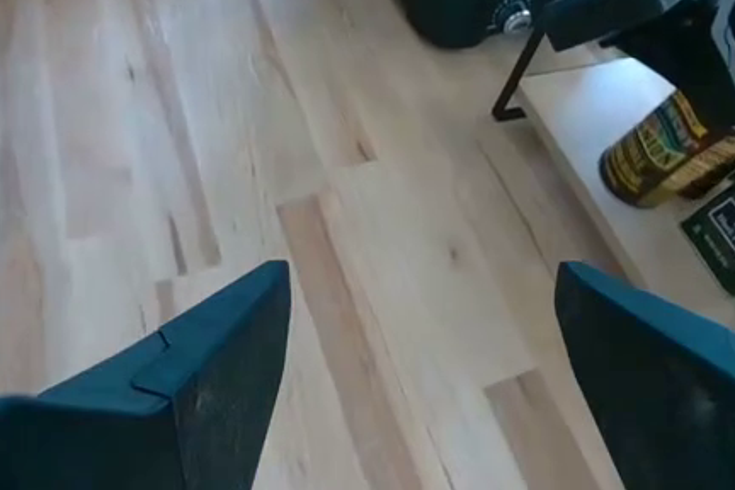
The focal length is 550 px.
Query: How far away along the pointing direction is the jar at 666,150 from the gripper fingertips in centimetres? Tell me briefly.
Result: The jar at 666,150 is 23.7 centimetres ahead.
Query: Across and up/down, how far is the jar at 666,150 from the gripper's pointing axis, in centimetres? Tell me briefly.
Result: The gripper should go 17.4 centimetres right and 4.2 centimetres down.
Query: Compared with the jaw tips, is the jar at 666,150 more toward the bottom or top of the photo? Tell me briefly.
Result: The jar at 666,150 is closer to the top edge than the jaw tips.
